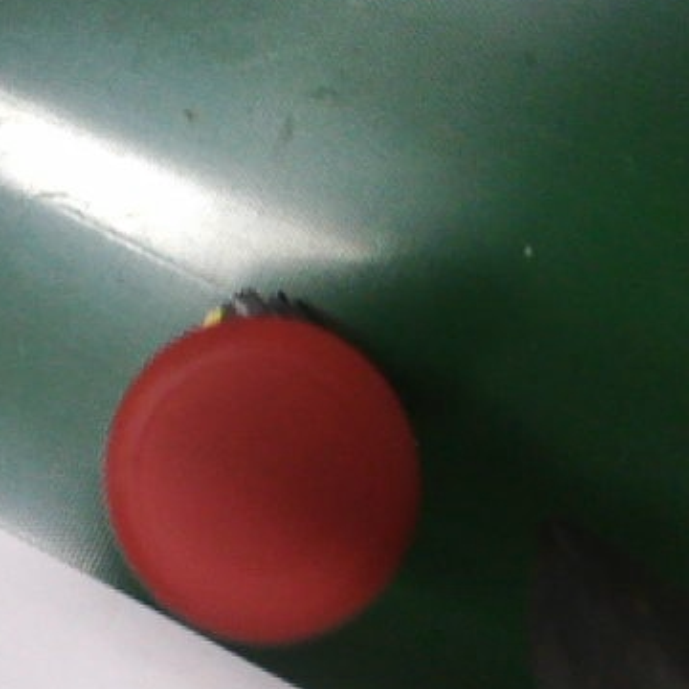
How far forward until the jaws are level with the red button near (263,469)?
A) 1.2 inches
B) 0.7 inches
B

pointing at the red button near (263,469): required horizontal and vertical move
Right: 0.1 inches, up: 0.4 inches.

